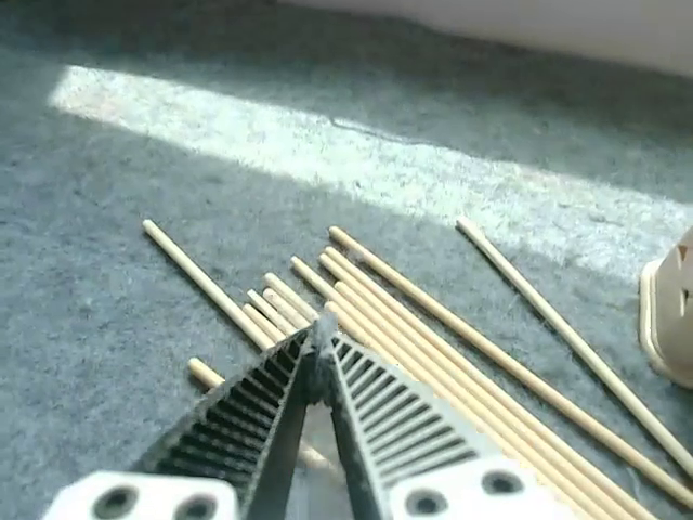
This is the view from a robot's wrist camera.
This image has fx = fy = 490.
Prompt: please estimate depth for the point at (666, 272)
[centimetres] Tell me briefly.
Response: From the lens, the point at (666, 272) is about 22.4 cm away.

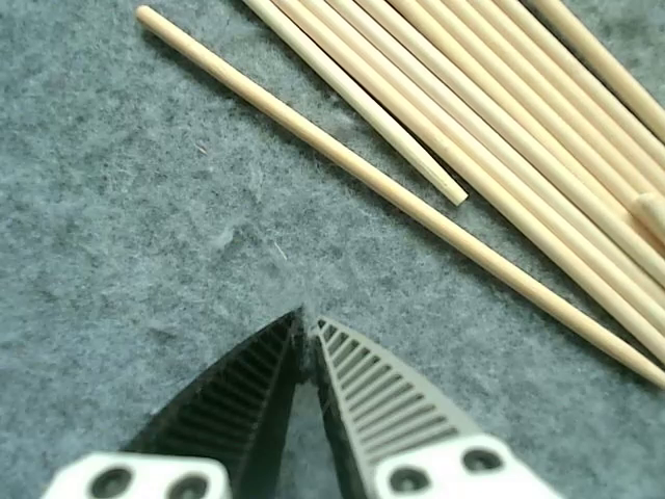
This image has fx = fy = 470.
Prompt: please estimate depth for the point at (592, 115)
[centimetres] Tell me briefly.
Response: From the lens, the point at (592, 115) is about 13.7 cm away.

